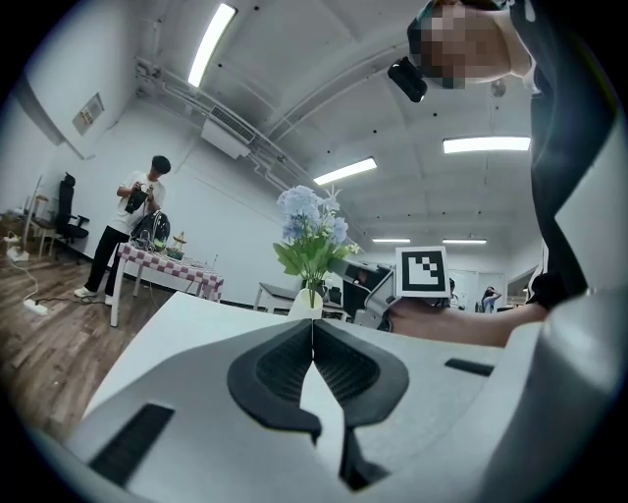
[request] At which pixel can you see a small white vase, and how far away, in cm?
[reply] (305, 304), 27 cm
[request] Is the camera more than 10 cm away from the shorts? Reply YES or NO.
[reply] I don't see any shorts in this image.
